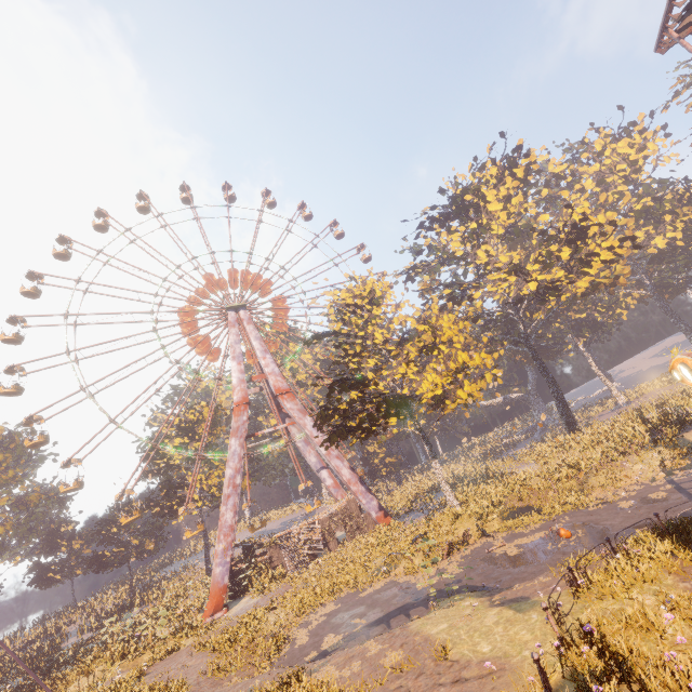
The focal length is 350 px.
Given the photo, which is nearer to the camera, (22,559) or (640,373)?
(22,559)

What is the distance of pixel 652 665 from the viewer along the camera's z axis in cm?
645

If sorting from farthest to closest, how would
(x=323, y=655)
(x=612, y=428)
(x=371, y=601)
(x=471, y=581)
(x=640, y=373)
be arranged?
(x=640, y=373)
(x=612, y=428)
(x=371, y=601)
(x=471, y=581)
(x=323, y=655)

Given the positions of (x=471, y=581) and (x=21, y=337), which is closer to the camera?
(x=471, y=581)

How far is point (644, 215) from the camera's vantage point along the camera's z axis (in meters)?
42.3

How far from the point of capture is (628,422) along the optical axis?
27094 mm

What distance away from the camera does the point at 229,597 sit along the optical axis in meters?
28.1

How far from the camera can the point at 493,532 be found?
2098 centimetres

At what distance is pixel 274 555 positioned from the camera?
98.6 feet

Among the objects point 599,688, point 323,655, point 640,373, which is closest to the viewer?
point 599,688

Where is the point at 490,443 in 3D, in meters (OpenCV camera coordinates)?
(30.85, 20.91, 73.94)

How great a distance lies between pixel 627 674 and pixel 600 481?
59.0 feet

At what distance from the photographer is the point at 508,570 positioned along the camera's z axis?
1492 cm

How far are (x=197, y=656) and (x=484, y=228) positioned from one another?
39.4 metres

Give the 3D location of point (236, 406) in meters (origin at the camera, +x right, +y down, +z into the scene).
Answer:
(-10.58, 5.78, 33.34)

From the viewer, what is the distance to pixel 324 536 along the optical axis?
31.6m

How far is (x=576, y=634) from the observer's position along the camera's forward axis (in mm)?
8188

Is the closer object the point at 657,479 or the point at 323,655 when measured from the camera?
the point at 323,655

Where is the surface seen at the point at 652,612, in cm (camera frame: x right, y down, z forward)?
(669, 582, 755)

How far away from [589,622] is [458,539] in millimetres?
13528

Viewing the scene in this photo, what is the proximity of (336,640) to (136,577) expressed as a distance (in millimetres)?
54989

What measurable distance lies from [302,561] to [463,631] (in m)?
23.5

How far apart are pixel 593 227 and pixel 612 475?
1871 cm
